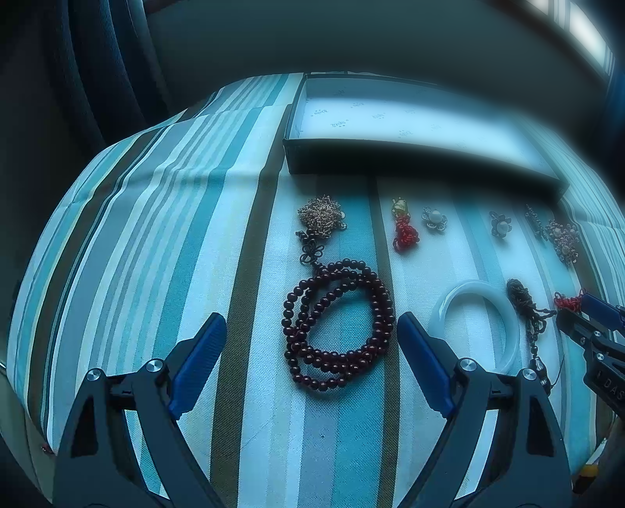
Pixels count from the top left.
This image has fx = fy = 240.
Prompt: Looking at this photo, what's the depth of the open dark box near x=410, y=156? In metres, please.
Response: roughly 0.172 meters

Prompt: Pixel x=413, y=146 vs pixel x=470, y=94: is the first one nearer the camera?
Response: yes

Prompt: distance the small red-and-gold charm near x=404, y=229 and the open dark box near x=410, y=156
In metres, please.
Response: roughly 0.067 meters

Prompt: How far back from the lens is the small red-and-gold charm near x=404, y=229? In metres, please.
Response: roughly 0.153 meters

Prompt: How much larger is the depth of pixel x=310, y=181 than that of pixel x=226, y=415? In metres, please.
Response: roughly 0.091 meters

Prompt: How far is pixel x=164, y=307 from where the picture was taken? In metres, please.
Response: roughly 0.139 meters

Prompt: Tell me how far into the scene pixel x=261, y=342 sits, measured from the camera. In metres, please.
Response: roughly 0.126 meters

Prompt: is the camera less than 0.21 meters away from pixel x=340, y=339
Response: yes

